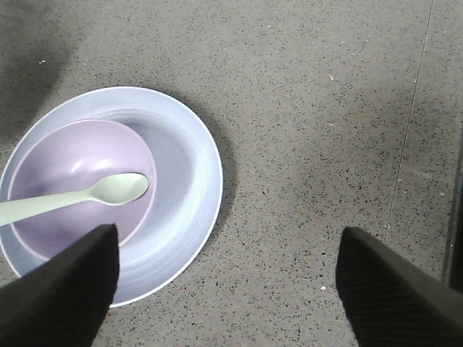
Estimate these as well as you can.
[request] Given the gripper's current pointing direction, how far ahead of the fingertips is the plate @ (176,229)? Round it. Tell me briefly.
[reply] The plate @ (176,229) lies ahead of the gripper tips, along the gripper axis, by 8 inches.
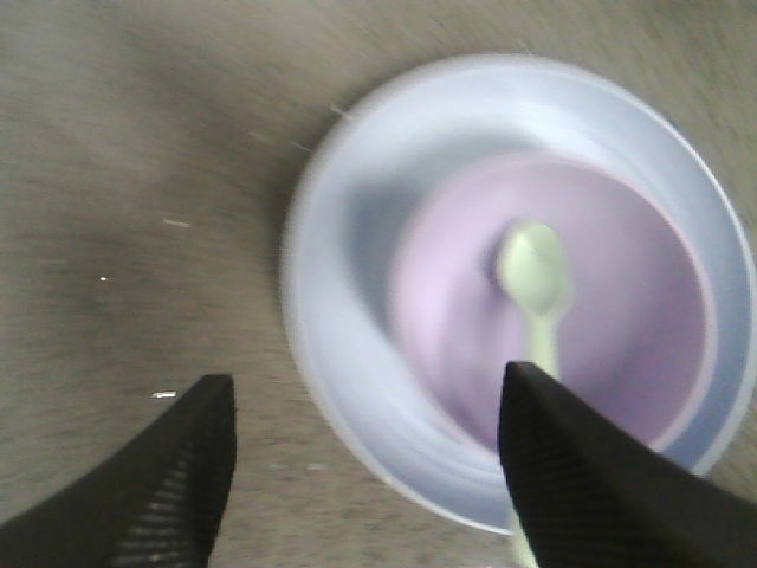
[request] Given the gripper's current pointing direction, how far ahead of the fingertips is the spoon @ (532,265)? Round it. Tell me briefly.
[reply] The spoon @ (532,265) lies ahead of the gripper tips, along the gripper axis, by 7 inches.
